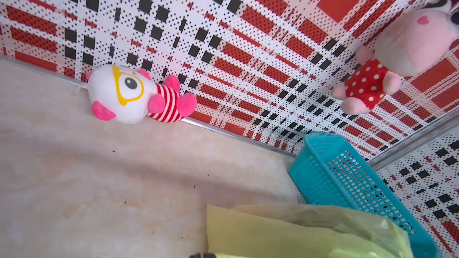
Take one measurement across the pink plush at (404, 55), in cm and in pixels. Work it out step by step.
Real size ≈ 9.6 cm
Endpoints: (384, 29), (419, 73)
Size in pixels = sqrt((419 - 384)^2 + (73 - 29)^2) = 56 px
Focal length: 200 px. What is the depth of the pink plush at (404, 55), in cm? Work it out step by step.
Distance from the camera = focal length * real size / size in pixels = 200 * 9.6 / 56 = 34.3 cm
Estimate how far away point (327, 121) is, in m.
0.61
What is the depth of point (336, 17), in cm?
38.5
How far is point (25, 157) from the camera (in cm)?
27.5
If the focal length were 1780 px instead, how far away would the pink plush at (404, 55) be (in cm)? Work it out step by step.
Distance from the camera = focal length * real size / size in pixels = 1780 * 9.6 / 56 = 305.1 cm
